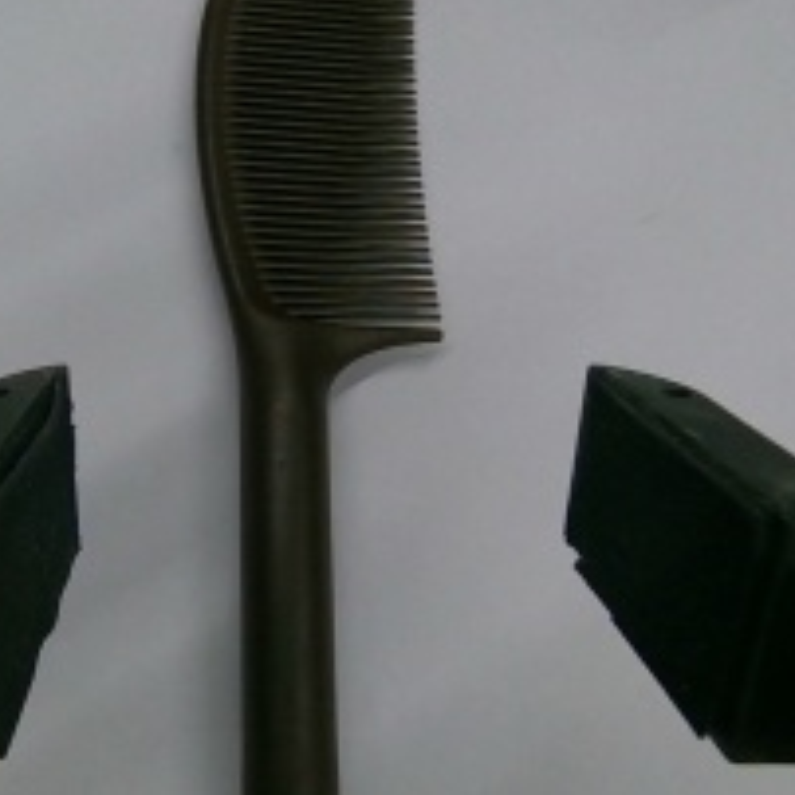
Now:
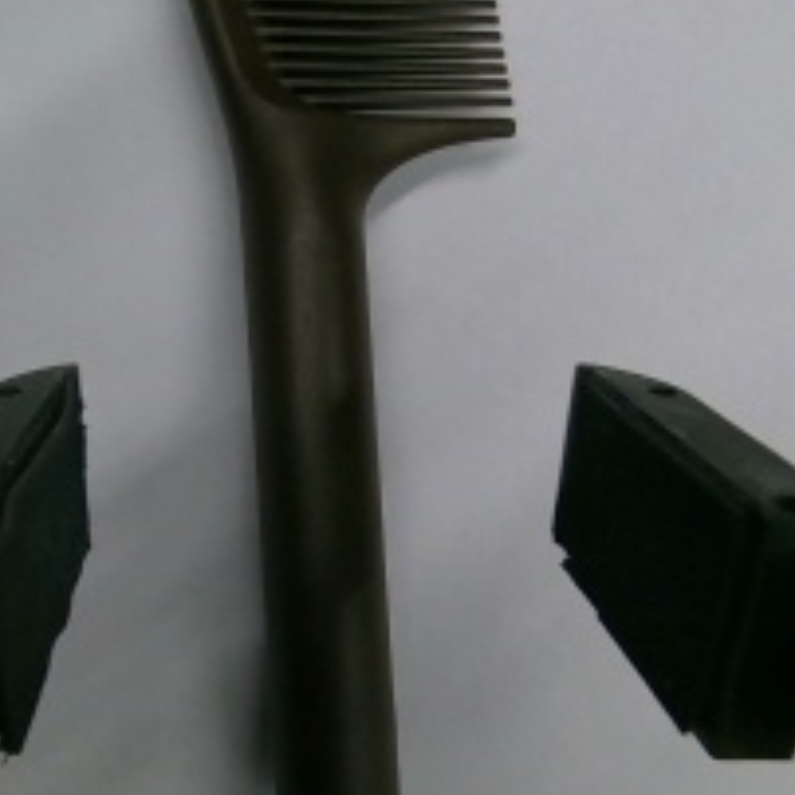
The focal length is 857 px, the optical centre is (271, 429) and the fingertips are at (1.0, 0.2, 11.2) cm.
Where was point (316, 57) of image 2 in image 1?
[296, 283]
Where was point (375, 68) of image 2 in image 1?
[338, 291]
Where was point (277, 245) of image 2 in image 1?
[263, 411]
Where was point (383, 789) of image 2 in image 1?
out of view
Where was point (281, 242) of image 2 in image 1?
[266, 409]
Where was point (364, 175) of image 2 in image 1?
[328, 366]
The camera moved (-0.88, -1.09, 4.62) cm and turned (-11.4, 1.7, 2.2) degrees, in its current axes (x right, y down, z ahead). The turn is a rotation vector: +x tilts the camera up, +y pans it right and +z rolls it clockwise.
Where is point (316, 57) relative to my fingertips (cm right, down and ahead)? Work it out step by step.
Match in image 1: (296, 283)
Lens distortion: small
Without the rotation = (296, 283) rotated by (11.4, -1.7, -2.2) degrees = (262, 99)
Shift in x = 262 - 316 = -54 px
Pixels from centre = 262 - 271 = -9 px
Depth = (focal length * move right - pixels from centre * move ahead) / shift = (857 * (-0.88) - (-9) * 4.62) / (-54) = (-754.16 - (-41.58)) / (-54) = -712.58 / (-54) = 13.2 cm
Right of the camera = (x - centre x) * depth / focal length = (316 - 271) * 13.2 / 857 = 0.7 cm
Down from the camera = (y - centre y) * depth / focal length = (57 - 429) * 13.2 / 857 = -5.7 cm
Offset = (right, down, depth) - fingertips = (0.7, -5.7, 13.2) - (1.0, 0.2, 11.2) = (-0.3, -5.9, 2.0) cm
If I closed now, would that point be between the fingertips? no
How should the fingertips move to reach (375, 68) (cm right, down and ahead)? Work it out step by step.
Match in image 1: (338, 291)
Lens distortion: small
Without the rotation = (338, 291) rotated by (11.4, -1.7, -2.2) degrees = (306, 106)
Shift in x = 306 - 375 = -69 px
Pixels from centre = 306 - 271 = 35 px
Depth = (focal length * move right - pixels from centre * move ahead) / shift = (857 * (-0.88) - 35 * 4.62) / (-69) = (-754.16 - 161.7) / (-69) = -915.86 / (-69) = 13.3 cm
Right of the camera = (x - centre x) * depth / focal length = (375 - 271) * 13.3 / 857 = 1.6 cm
Down from the camera = (y - centre y) * depth / focal length = (68 - 429) * 13.3 / 857 = -5.6 cm
Offset = (right, down, depth) - fingertips = (1.6, -5.6, 13.3) - (1.0, 0.2, 11.2) = (0.6, -5.8, 2.1) cm
If I closed now, would that point be between the fingertips? no
